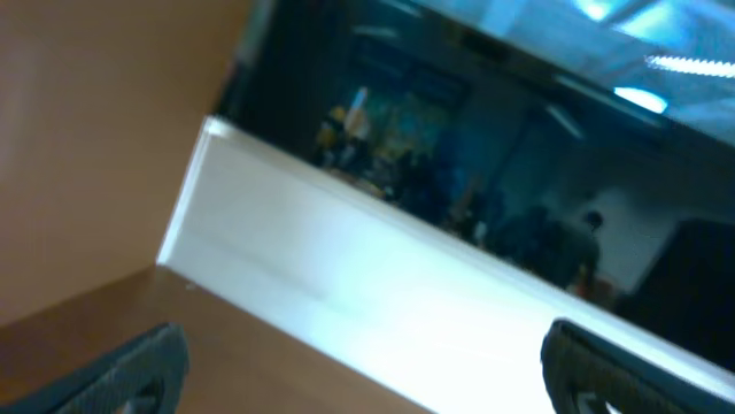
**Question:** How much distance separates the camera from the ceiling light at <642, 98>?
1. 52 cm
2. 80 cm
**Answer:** 2

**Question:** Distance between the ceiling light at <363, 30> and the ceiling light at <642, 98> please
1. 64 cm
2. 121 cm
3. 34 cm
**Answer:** 1

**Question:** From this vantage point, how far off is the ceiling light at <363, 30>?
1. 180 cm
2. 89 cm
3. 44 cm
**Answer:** 2

